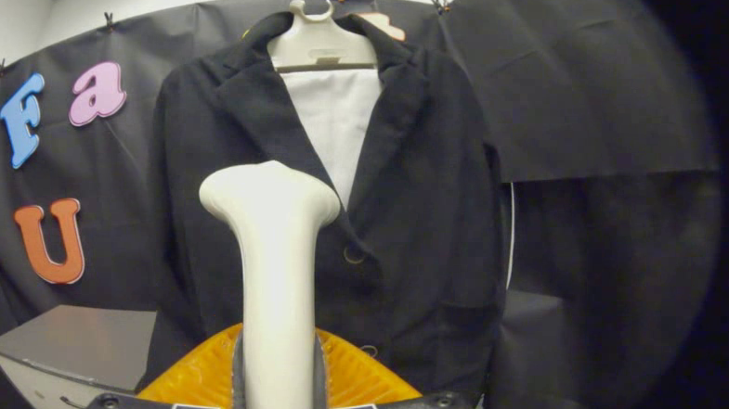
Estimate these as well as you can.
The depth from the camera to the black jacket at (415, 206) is 32.5 cm.
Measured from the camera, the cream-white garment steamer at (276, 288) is 11.8 cm away.
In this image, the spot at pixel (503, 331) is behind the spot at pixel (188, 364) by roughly 75.3 cm.
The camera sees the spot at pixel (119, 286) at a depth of 60.9 cm.
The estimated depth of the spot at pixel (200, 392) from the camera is 6.8 cm.
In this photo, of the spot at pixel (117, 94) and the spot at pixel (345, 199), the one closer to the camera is the spot at pixel (345, 199).
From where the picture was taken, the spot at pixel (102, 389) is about 20.2 cm away.
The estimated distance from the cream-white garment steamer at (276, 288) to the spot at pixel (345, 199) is 19.5 cm.
